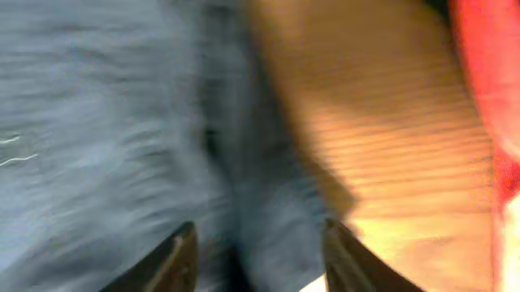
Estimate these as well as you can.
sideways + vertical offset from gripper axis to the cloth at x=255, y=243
left by 2 millimetres and down by 62 millimetres
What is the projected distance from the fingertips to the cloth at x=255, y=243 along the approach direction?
61 millimetres
